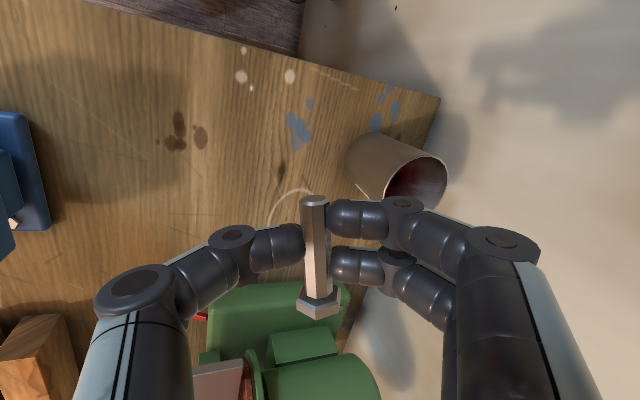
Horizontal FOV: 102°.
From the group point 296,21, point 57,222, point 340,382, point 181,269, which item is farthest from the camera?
point 296,21

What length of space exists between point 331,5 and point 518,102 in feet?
2.309

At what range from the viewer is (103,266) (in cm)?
32.0

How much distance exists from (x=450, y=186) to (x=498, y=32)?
185 mm

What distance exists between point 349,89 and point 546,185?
0.229 meters

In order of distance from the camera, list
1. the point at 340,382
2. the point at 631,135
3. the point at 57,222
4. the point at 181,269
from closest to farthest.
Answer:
1. the point at 181,269
2. the point at 631,135
3. the point at 57,222
4. the point at 340,382

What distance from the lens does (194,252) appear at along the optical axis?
0.298ft

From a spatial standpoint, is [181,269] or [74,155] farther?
[74,155]

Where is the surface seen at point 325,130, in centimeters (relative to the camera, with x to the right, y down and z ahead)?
(0.7, -8.9, 33.1)

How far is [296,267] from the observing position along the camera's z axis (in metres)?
0.424

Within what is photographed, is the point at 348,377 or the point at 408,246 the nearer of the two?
the point at 408,246

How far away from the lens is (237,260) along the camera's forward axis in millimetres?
96

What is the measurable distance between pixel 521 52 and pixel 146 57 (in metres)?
0.379

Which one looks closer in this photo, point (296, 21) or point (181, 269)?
point (181, 269)

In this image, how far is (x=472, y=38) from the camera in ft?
1.082

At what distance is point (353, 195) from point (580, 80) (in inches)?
10.34

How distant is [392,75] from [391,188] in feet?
0.812

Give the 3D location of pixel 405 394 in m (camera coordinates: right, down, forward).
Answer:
(0.134, 0.305, 0.406)

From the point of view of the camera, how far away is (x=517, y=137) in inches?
10.80

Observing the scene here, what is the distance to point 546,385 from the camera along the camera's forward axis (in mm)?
37

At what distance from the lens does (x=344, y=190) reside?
383 millimetres

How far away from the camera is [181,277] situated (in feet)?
0.267

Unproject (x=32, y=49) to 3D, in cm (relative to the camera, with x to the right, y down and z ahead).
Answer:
(-24.0, -12.5, 21.6)
